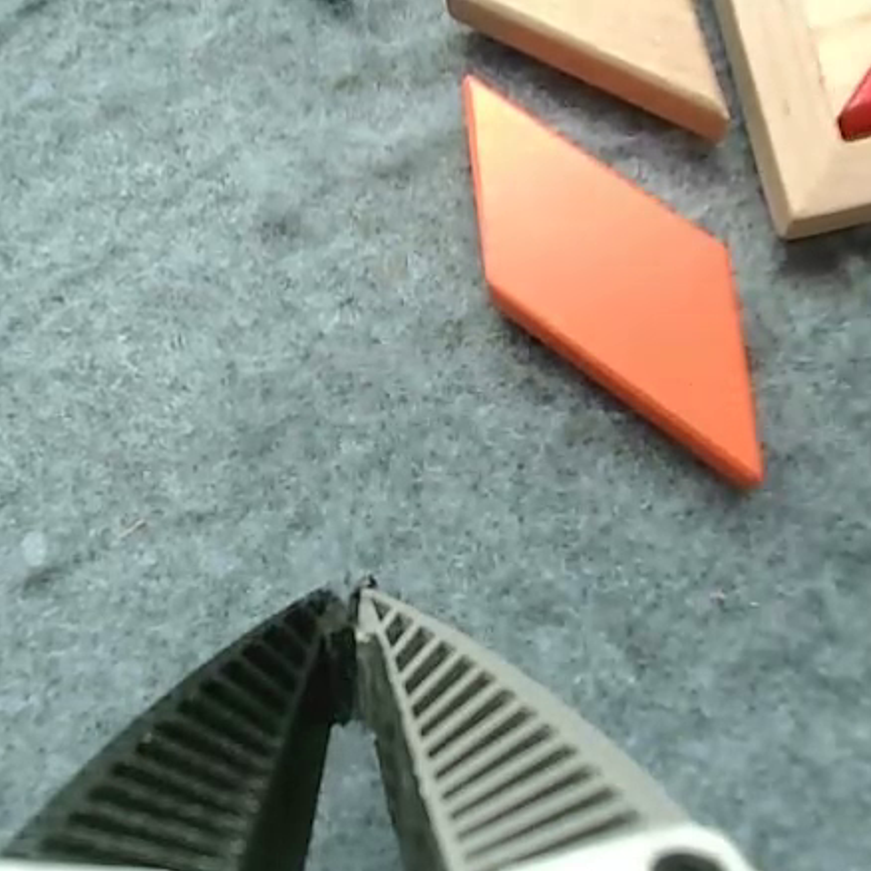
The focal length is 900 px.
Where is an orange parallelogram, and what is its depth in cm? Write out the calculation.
Pixel: (615, 275)
Endpoints: (557, 353), (665, 208)
Span in the image = sqrt((665 - 557)**2 + (353 - 208)**2) = 181 px
Physical span ~ 2.6 cm
Distance from the camera = focal length * physical span / span in the image = 900 * 2.6 / 181 = 12.9 cm
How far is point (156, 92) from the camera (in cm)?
15.7
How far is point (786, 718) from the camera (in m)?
0.128
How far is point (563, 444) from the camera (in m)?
0.138
